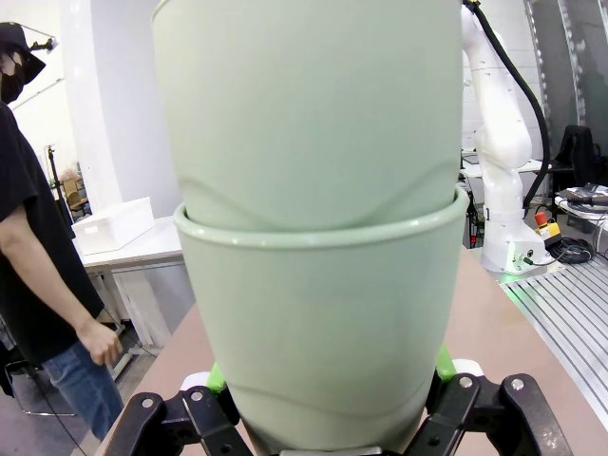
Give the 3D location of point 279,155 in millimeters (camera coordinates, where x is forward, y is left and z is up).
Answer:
(61, 5, 14)

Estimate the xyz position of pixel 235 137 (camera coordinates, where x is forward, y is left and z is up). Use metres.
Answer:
(0.061, 0.013, 0.018)

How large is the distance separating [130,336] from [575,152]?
3700mm

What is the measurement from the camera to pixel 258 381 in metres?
0.08

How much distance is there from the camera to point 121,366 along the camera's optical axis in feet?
6.46

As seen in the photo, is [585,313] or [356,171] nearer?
[356,171]

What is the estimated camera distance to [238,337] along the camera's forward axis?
0.259ft

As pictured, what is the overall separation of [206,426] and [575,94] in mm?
3979

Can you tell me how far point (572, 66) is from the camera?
239.2cm

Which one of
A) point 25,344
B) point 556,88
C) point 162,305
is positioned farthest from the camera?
point 556,88

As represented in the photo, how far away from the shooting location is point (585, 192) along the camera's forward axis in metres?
0.94

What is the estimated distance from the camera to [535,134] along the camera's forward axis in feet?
8.89

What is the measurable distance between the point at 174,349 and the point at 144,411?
516 mm

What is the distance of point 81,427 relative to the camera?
4.744 ft

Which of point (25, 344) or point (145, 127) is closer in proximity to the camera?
point (25, 344)

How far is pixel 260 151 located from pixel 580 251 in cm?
111.6

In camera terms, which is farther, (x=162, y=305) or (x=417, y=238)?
(x=162, y=305)

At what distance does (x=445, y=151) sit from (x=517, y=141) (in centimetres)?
78.9

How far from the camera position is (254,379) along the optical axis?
0.08 m

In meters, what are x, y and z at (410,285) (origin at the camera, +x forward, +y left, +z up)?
(0.071, -0.023, -0.011)

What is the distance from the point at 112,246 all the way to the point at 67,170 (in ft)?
6.46

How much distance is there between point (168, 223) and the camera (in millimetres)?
1584

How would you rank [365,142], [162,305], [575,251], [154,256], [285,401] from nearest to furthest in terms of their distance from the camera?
[365,142]
[285,401]
[575,251]
[154,256]
[162,305]
